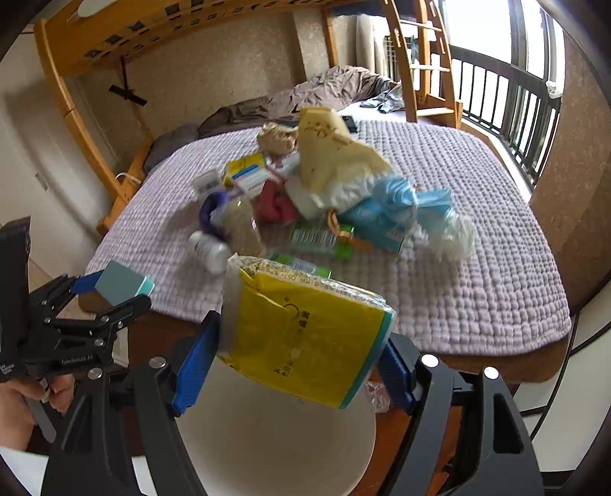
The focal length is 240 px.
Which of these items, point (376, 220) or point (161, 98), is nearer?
point (376, 220)

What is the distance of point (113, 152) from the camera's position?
69.52 inches

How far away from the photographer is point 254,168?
323 millimetres

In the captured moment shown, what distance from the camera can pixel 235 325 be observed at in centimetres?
9.5

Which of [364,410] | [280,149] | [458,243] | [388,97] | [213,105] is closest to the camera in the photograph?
[364,410]

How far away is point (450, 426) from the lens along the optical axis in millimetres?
126

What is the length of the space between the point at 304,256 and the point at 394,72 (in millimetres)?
2920

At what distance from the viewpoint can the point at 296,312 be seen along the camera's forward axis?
0.291 feet

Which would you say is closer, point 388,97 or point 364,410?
point 364,410

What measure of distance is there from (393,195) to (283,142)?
22.3 centimetres

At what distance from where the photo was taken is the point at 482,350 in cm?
14.8

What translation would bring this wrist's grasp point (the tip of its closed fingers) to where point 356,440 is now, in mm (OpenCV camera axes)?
(47, 103, 6)

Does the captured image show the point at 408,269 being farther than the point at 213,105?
No

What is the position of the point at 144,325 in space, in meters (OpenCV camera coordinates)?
(-0.183, 0.083, 0.239)

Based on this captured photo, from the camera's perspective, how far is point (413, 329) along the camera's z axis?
0.591ft

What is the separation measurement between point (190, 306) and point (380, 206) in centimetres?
22.5

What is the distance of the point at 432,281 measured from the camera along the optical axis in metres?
0.20

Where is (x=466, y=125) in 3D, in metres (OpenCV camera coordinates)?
(1.477, -1.132, 1.376)

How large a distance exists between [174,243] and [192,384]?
274mm

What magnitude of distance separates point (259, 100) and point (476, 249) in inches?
81.19

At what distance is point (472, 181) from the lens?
27.4 cm

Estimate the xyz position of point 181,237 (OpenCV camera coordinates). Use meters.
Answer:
(-0.160, -0.029, 0.309)

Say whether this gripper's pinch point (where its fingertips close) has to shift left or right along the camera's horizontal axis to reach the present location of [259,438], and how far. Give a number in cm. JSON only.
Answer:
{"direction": "left", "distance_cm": 3.0}

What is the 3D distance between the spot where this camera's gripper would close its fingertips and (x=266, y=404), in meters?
0.10

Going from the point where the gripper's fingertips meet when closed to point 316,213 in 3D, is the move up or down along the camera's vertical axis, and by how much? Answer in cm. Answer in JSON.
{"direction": "up", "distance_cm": 8.2}

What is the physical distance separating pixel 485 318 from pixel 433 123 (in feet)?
5.40

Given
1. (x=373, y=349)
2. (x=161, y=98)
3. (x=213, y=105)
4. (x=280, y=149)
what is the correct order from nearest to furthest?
1. (x=373, y=349)
2. (x=280, y=149)
3. (x=161, y=98)
4. (x=213, y=105)
